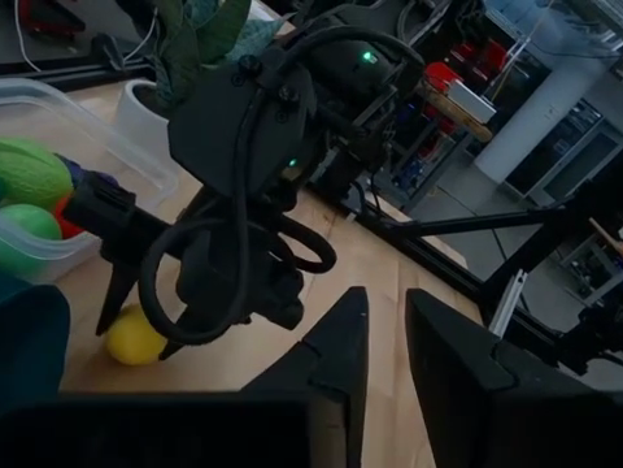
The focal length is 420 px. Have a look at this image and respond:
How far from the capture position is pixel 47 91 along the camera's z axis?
0.42 meters

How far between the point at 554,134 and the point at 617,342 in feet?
16.93

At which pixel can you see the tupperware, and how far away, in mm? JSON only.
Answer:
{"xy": [9, 169], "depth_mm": 357}

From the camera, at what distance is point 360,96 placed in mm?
267

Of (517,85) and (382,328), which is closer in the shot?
(382,328)

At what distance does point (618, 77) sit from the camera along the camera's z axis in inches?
183.42

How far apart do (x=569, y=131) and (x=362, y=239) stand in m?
5.42

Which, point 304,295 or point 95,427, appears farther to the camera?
point 304,295

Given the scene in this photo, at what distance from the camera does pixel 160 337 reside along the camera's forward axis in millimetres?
320

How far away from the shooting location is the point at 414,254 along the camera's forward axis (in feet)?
2.54

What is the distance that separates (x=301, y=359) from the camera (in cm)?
6.8

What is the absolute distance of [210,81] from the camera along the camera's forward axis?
21.5 cm

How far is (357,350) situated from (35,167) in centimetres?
38.6

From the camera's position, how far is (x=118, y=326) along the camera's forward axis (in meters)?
0.31

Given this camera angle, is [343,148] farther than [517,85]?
No

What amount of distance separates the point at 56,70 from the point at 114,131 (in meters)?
0.21

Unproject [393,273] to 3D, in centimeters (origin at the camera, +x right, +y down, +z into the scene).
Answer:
(13.8, 6.6, 69.4)

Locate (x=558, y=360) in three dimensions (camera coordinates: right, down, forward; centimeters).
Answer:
(50.7, 26.0, 81.3)
